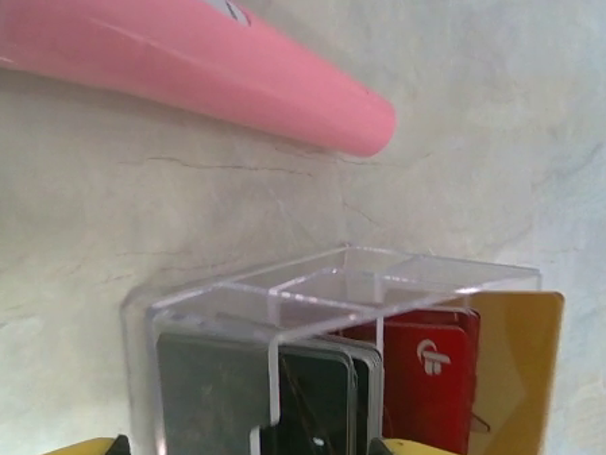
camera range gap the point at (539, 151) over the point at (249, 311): 16.3 cm.
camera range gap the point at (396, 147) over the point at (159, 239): 7.0 cm.
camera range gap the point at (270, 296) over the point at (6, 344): 3.9 cm.
